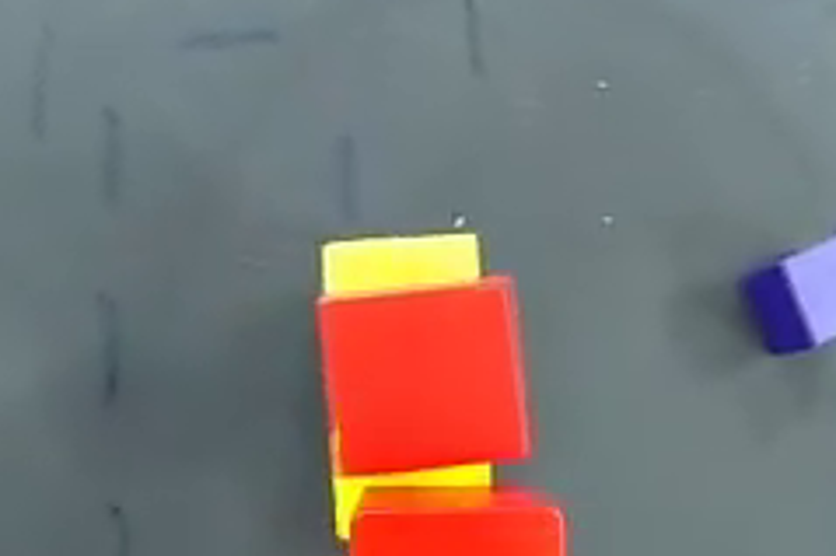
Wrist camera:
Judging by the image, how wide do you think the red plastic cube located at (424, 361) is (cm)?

About 3.1 centimetres across.

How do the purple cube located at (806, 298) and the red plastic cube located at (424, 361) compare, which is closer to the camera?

The closer one is the red plastic cube.

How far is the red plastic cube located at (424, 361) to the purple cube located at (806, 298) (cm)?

~15.5 centimetres

